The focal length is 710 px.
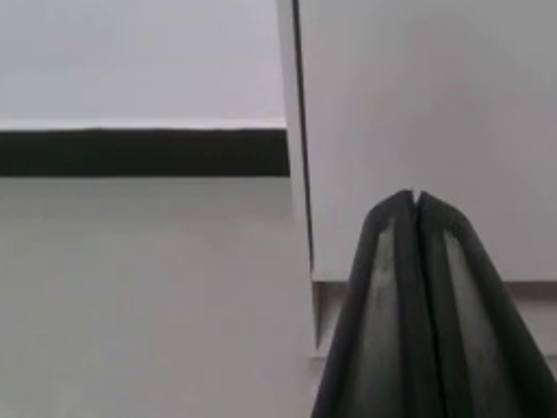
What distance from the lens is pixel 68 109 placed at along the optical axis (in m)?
0.722

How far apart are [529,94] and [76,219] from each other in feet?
1.631

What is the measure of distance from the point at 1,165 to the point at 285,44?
47.8cm

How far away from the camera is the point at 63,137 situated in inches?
29.01

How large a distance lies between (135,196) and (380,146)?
385 millimetres

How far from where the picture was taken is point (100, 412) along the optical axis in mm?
617

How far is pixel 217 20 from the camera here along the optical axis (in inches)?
25.24

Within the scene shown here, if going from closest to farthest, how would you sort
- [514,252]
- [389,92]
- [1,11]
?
[389,92] → [514,252] → [1,11]

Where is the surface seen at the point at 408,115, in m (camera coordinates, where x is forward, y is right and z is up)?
(0.417, 0.077, 0.055)

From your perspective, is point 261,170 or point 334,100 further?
point 261,170

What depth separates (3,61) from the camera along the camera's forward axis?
2.265 ft

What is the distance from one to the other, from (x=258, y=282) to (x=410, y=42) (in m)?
0.357

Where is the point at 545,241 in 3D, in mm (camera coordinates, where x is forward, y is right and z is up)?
(497, 193, -23)

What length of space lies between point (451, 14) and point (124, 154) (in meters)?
0.456

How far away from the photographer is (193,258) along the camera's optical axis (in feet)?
2.318

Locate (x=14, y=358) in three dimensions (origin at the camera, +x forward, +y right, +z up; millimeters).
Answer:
(655, -235, -135)

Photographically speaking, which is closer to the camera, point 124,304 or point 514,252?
point 514,252

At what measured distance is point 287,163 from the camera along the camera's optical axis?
29.36 inches

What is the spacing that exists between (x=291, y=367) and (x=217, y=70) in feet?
0.926

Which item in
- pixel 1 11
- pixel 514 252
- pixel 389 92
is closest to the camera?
pixel 389 92

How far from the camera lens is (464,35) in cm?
37.5

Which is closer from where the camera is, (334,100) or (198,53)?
(334,100)

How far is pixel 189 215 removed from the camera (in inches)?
29.10
